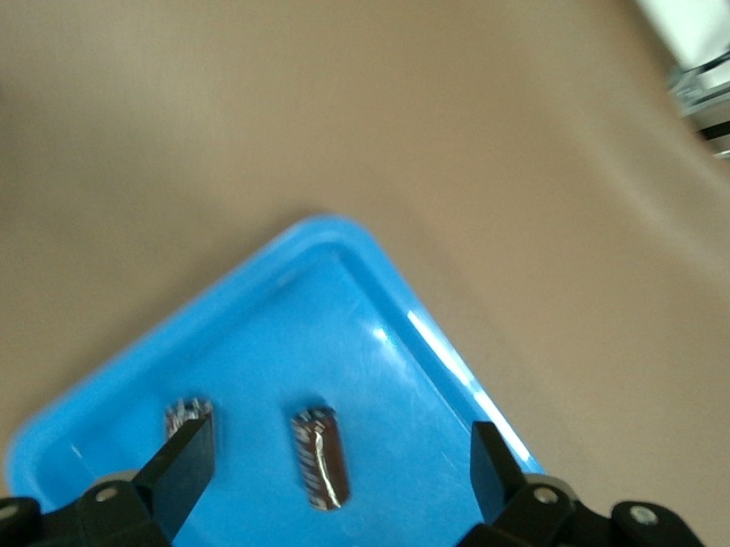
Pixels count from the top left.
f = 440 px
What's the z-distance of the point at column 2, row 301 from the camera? Approximately 27.2 centimeters.
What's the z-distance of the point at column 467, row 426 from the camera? Approximately 31.8 centimeters.
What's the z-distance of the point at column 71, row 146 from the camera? Approximately 27.5 centimeters.
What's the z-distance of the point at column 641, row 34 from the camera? Approximately 33.4 centimeters.
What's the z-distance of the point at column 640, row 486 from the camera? Approximately 35.3 centimeters.
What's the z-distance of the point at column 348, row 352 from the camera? Approximately 30.6 centimeters.
